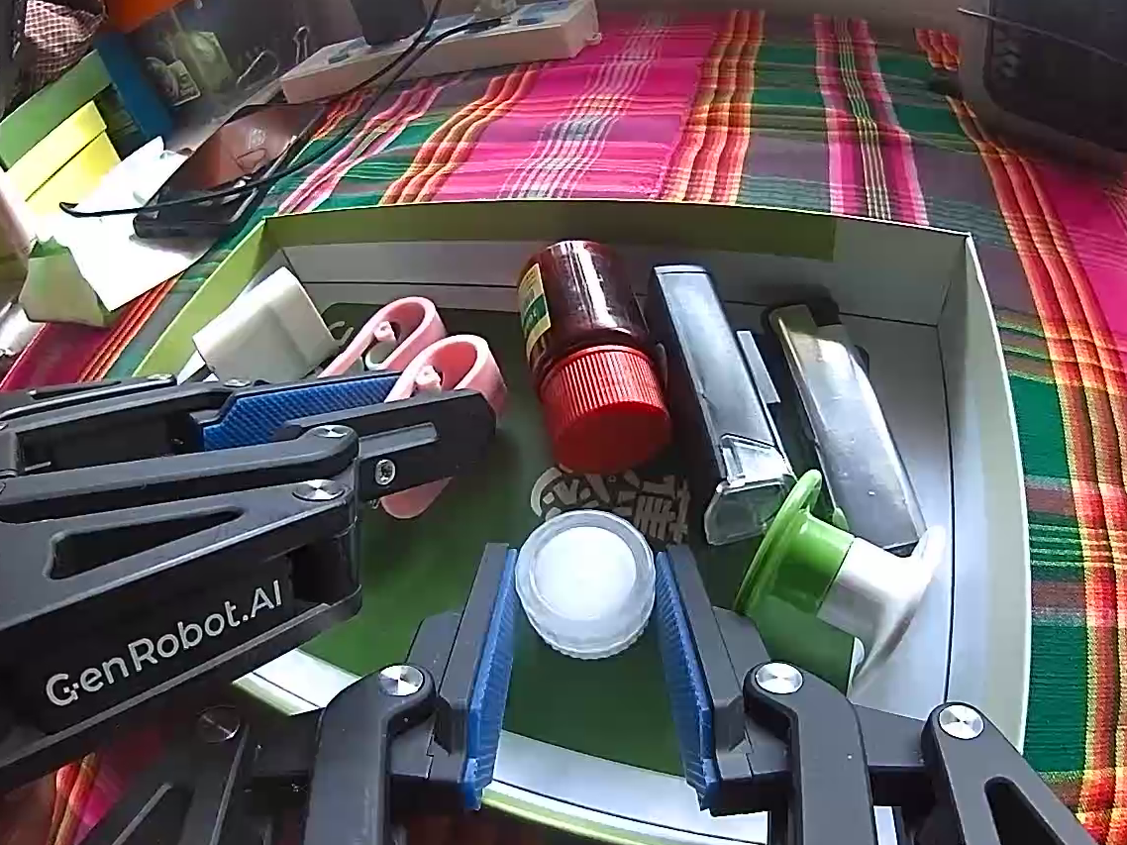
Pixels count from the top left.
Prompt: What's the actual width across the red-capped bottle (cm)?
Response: 2.9 cm

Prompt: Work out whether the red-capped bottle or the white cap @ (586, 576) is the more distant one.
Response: the red-capped bottle

